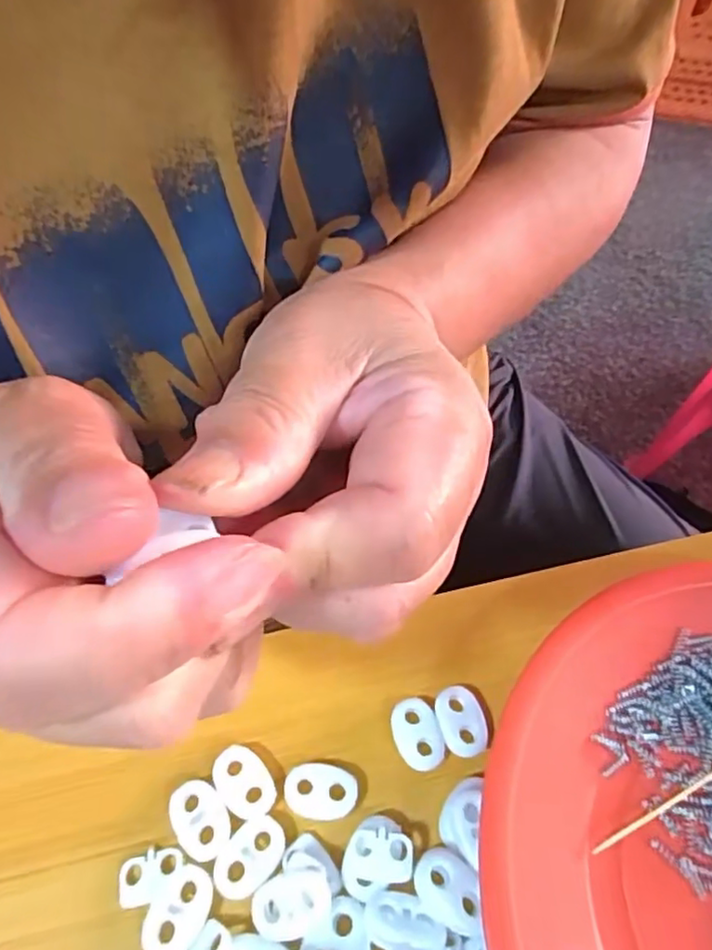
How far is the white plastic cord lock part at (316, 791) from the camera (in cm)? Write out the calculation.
Edge pixels: (283, 791), (358, 791)
Actual size ≈ 2.3 cm
Apparent size = 358 − 283 = 75 px
Focal length ≈ 600 px
Depth = focal length × actual size / apparent size = 600 × 2.3 / 75 = 18.4 cm
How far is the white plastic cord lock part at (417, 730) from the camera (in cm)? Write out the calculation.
Edge pixels: (404, 699), (429, 771)
Actual size ≈ 2.5 cm
Apparent size = √((429 − 404)² + (771 − 699)²) = 76 px
Depth = focal length × actual size / apparent size = 600 × 2.5 / 76 = 19.7 cm
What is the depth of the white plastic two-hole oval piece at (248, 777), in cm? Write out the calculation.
Edge pixels: (224, 749), (263, 815)
Actual size ≈ 2.4 cm
Apparent size = √((263 − 224)² + (815 − 749)²) = 77 px
Depth = focal length × actual size / apparent size = 600 × 2.4 / 77 = 18.7 cm
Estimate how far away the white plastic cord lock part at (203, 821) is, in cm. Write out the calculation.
Edge pixels: (200, 780), (201, 863)
Actual size ≈ 2.5 cm
Apparent size = √((201 − 200)² + (863 − 780)²) = 83 px
Depth = focal length × actual size / apparent size = 600 × 2.5 / 83 = 18.1 cm
